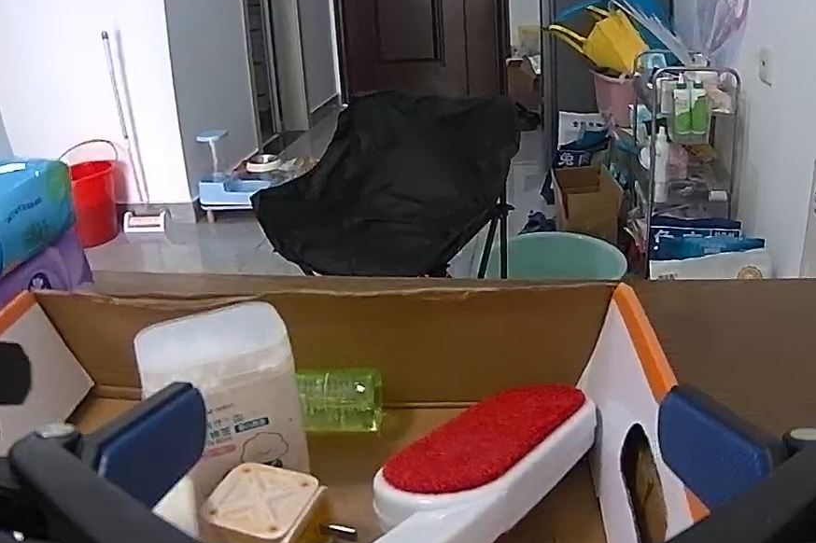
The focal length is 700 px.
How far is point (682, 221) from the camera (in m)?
1.841
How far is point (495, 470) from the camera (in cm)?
23.6
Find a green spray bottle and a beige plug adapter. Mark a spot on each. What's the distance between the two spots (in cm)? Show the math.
Green spray bottle: pixel (339, 401), depth ≈ 33.2 cm
Beige plug adapter: pixel (259, 508), depth ≈ 24.7 cm
Difference in the image plane ≈ 3.1 cm
Depth difference = 33.2 - 24.7 = 8.5 cm
Total distance = √(difference in the image plane² + depth difference²) = √(3.1² + 8.5²) = 9.0 cm
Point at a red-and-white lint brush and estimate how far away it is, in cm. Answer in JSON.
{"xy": [489, 453], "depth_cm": 25.1}
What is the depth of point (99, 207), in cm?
264.7
